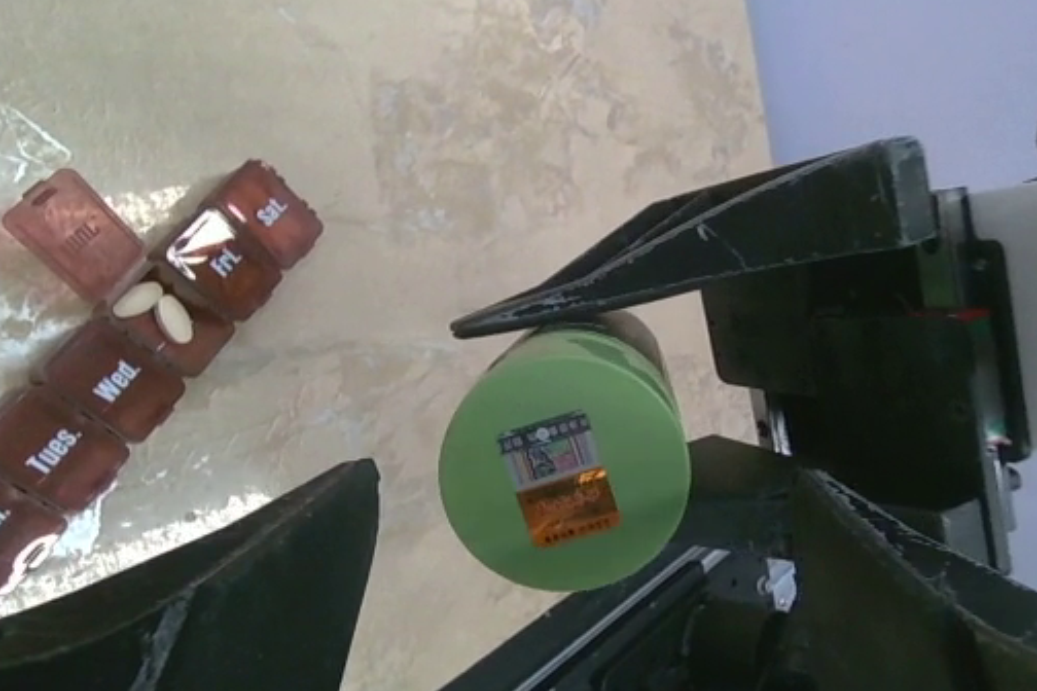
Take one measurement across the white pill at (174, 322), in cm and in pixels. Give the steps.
True span ≈ 1.9 cm
Edges: (161, 296), (184, 342)
Apparent span = √((184 - 161)² + (342 - 296)²) = 51 px
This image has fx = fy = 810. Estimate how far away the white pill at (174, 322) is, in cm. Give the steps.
Depth = focal length · true span / apparent span = 810 · 1.9 / 51 = 30.2 cm
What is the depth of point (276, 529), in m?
0.107
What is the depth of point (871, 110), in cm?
67.4
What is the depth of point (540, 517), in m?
0.159
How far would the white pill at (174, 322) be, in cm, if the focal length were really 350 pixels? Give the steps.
Depth = focal length · true span / apparent span = 350 · 1.9 / 51 = 13.0 cm
